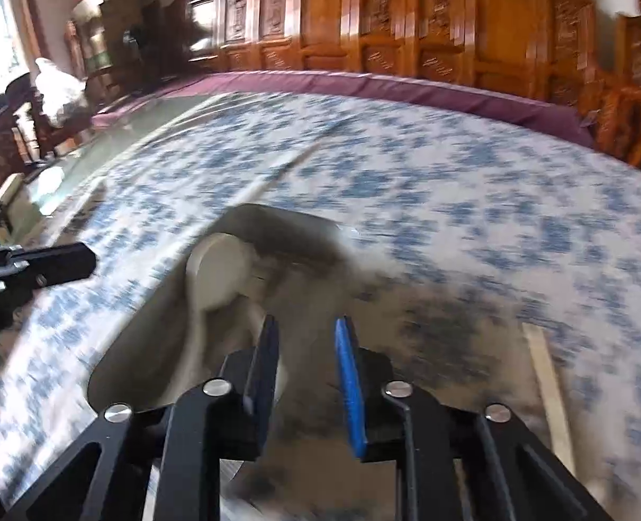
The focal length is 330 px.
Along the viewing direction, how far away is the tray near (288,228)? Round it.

Approximately 11 inches

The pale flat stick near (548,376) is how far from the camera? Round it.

Approximately 8 inches

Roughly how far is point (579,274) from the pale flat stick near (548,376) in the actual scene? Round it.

Approximately 5 inches

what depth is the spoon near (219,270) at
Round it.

Approximately 10 inches

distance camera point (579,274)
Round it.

Approximately 10 inches

